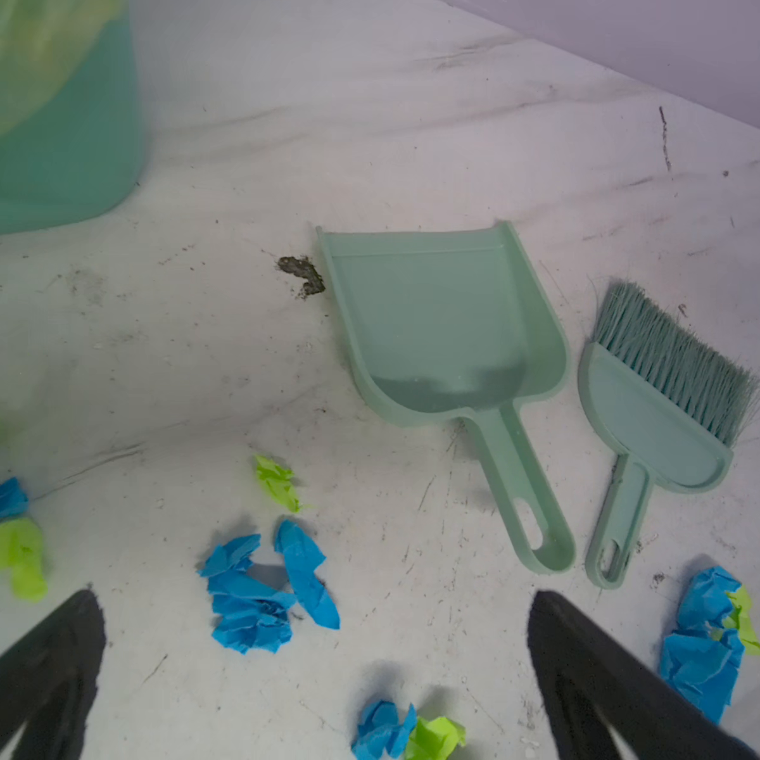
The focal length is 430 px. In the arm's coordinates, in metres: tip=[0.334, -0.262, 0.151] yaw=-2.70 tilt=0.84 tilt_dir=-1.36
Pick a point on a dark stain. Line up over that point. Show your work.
Dark stain: at (300, 267)
Going straight down, the gripper lands at: (254, 580)
Gap right in the picture ≈ 0.022 m
Gap up in the picture ≈ 0.166 m
Picture right, in the arm's axes = (cos(yaw), sin(yaw)) = (cos(-2.70), sin(-2.70)) = (-0.904, -0.427)
Picture up, in the arm's axes = (-sin(yaw), cos(yaw)) = (0.427, -0.904)
Move = gap right × picture right + gap up × picture up = 0.022 × (-0.904, -0.427) + 0.166 × (0.427, -0.904) = (0.051, -0.159) m
New position = tip + move = (0.334, -0.262) + (0.051, -0.159) = (0.385, -0.421) m
Distance to move = √(0.051² + (-0.159)²) = 0.167 m
Lined up to begin with (within 0.02 m)? 0.167 ≥ 0.02, so no
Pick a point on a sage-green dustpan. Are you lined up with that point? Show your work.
Sage-green dustpan: at (452, 325)
Going straight down, the gripper lands at: (254, 580)
Gap right in the picture ≈ 0.124 m
Gap up in the picture ≈ 0.140 m
Picture right, in the arm's axes = (cos(yaw), sin(yaw)) = (cos(-2.70), sin(-2.70)) = (-0.904, -0.427)
Picture up, in the arm's axes = (-sin(yaw), cos(yaw)) = (0.427, -0.904)
Move = gap right × picture right + gap up × picture up = 0.124 × (-0.904, -0.427) + 0.140 × (0.427, -0.904) = (-0.052, -0.180) m
New position = tip + move = (0.334, -0.262) + (-0.052, -0.180) = (0.282, -0.442) m
Distance to move = √((-0.052)² + (-0.180)²) = 0.187 m
Lined up (within 0.02 m)? 0.187 ≥ 0.02, so no
